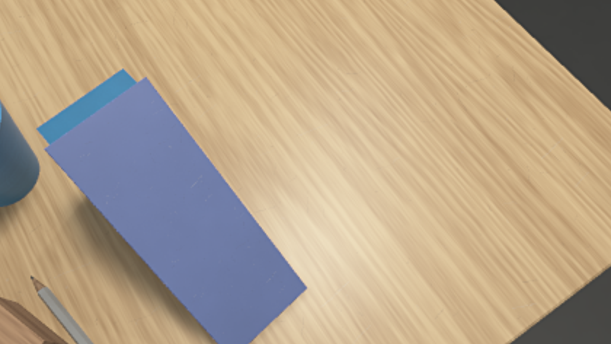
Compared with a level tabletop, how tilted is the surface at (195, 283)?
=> 34°
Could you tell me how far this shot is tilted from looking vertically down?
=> 25°
